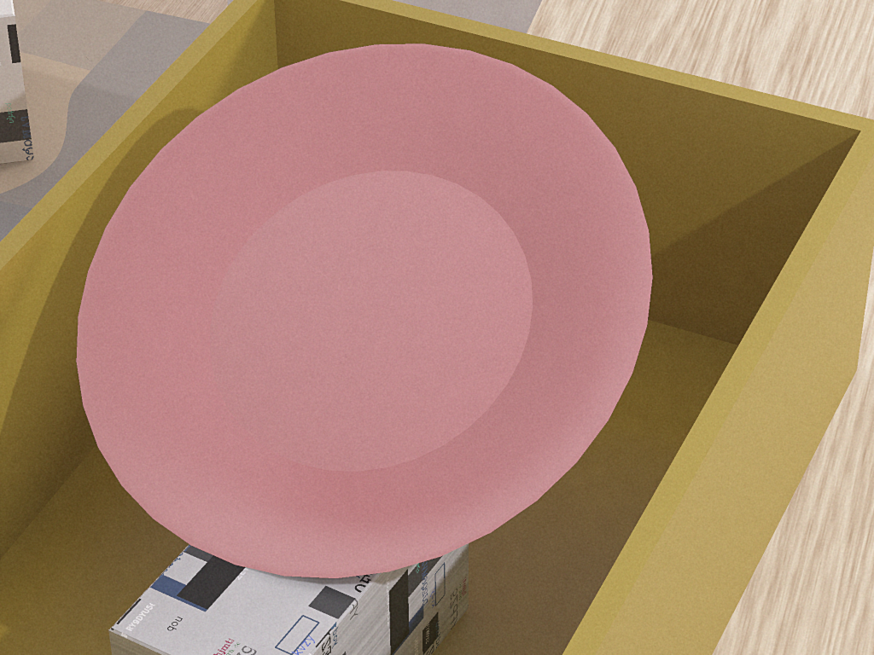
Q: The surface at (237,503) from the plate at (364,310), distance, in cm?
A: 8.2
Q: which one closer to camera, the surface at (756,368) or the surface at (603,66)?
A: surface at (756,368)
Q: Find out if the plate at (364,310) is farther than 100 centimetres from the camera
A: no
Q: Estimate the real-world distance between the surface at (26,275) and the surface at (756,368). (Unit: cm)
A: 25.6
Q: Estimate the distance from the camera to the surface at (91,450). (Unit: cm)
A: 95.6
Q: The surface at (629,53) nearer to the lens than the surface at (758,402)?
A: no
